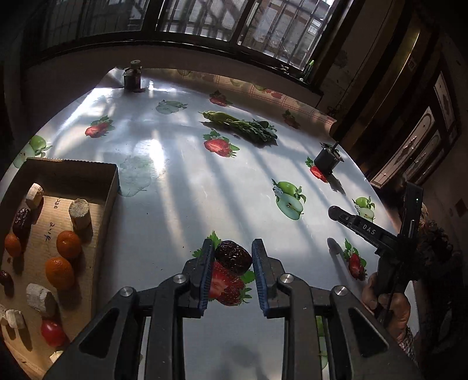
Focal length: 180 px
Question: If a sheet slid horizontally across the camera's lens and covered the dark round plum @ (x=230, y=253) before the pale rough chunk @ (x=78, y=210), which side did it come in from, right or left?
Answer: right

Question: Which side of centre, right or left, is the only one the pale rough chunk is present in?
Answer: left

